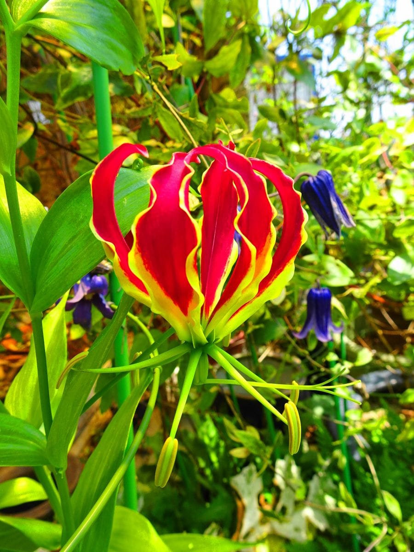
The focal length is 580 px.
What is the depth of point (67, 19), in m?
0.232
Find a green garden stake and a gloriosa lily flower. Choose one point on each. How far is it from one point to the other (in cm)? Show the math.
Green garden stake: at (115, 287), depth ≈ 35.6 cm
Gloriosa lily flower: at (201, 246), depth ≈ 22.6 cm
Difference across the image ≈ 5.7 cm
Depth difference = 35.6 − 22.6 = 13.0 cm
Distance = √(difference across the image² + depth difference²) = √(5.7² + 13.0²) = 14.2 cm
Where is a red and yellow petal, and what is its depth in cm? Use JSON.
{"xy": [170, 250], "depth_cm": 21.0}
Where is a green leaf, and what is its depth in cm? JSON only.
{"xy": [82, 389], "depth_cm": 23.2}
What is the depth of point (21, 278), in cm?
24.1
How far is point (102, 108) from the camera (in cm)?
34.1
